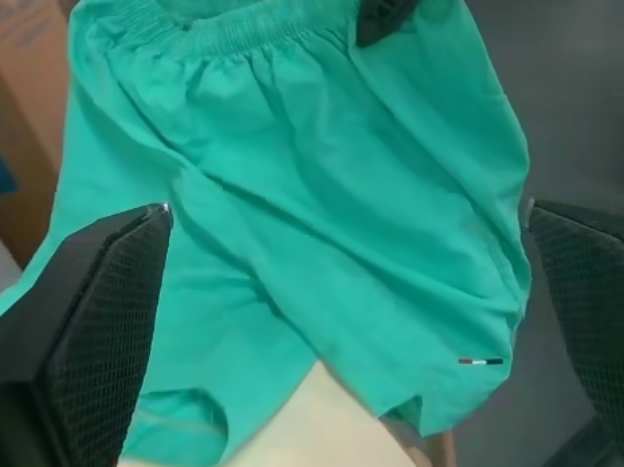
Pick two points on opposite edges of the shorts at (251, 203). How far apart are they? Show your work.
True size ≈ 34.8 cm
Edge pixels: (65, 132), (525, 308)
Size in the image = √((525 − 65)² + (308 − 132)²) = 493 px
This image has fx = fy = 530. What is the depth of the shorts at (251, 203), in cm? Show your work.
Distance from the camera = focal length × true size ÷ size in the image = 530 × 34.8 ÷ 493 = 37.4 cm
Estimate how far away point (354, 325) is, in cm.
33.1
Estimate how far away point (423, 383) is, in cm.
30.5
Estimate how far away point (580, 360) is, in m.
0.089
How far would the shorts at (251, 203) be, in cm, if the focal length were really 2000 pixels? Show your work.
Distance from the camera = focal length × true size ÷ size in the image = 2000 × 34.8 ÷ 493 = 141.2 cm
